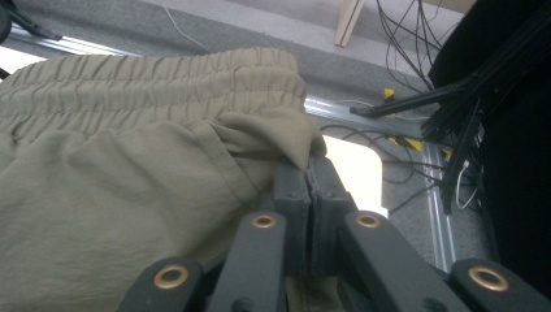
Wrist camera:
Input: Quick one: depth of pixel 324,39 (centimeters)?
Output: Looks like 157.5 centimeters.
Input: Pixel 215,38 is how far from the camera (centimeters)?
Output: Maybe 143.4 centimeters.
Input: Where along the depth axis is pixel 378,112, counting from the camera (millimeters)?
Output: The depth is 1264 millimeters.
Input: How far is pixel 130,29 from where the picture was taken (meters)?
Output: The depth is 1.371 meters.
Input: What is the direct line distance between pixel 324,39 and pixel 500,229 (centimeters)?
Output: Best guess: 120.6 centimeters.
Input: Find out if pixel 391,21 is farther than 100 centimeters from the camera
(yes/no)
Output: Yes
